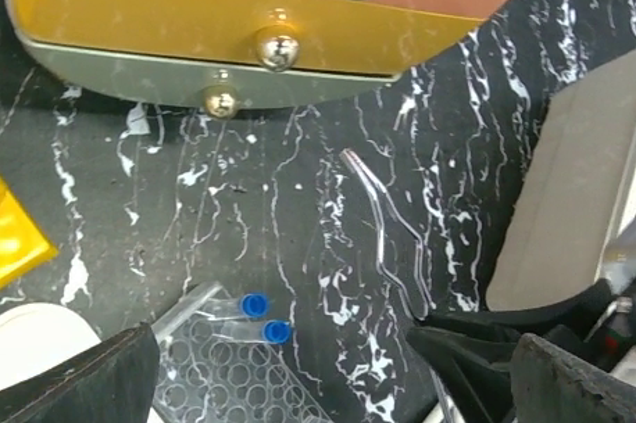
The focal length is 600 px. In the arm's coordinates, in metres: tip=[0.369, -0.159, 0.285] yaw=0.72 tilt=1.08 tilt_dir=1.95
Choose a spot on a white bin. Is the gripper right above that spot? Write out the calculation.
White bin: at (597, 154)
Going straight down, the gripper lands at: (108, 333)
Gap right in the picture ≈ 0.348 m
Gap up in the picture ≈ 0.145 m
Picture right, in the arm's axes = (cos(yaw), sin(yaw)) = (cos(0.72), sin(0.72)) = (0.752, 0.659)
Picture up, in the arm's axes = (-sin(yaw), cos(yaw)) = (-0.659, 0.752)
Move = gap right × picture right + gap up × picture up = 0.348 × (0.752, 0.659) + 0.145 × (-0.659, 0.752) = (0.166, 0.338) m
Target = tip + move = (0.369, -0.159) + (0.166, 0.338) = (0.535, 0.179) m
Length of the move = √(0.166² + 0.338²) = 0.377 m
Lined up (within 0.02 m)? 0.377 ≥ 0.02, so no
